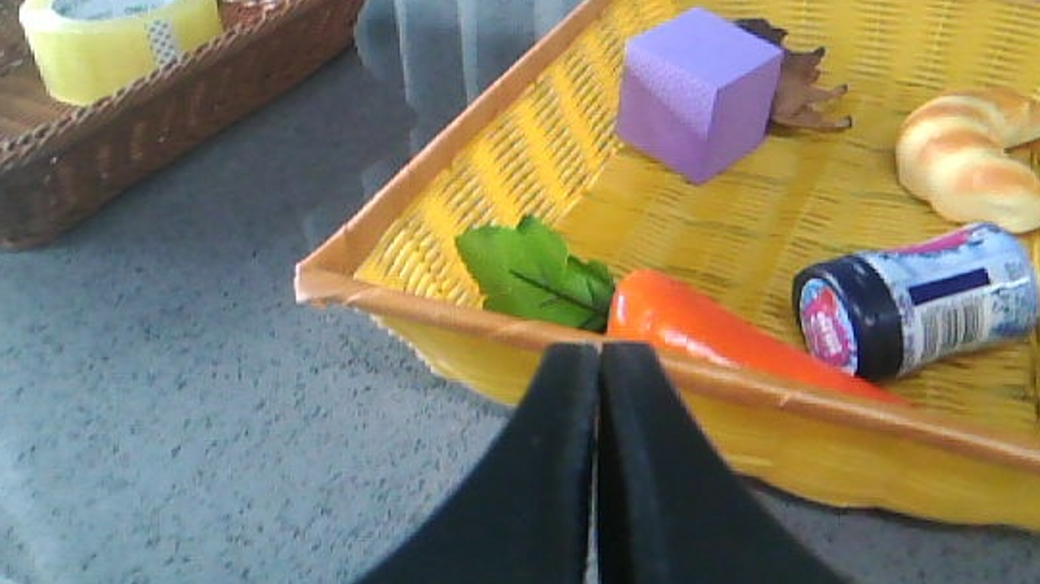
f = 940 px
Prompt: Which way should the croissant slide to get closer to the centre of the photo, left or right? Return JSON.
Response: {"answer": "left"}

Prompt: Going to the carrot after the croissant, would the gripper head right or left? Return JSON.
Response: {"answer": "left"}

